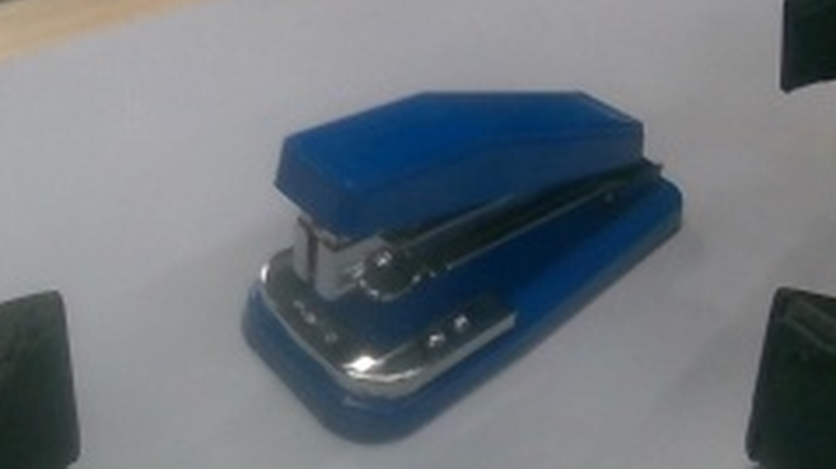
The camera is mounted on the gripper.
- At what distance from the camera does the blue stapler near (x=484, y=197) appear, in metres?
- Around 0.178 metres.
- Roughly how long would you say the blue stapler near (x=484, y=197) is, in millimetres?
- Around 115 millimetres.
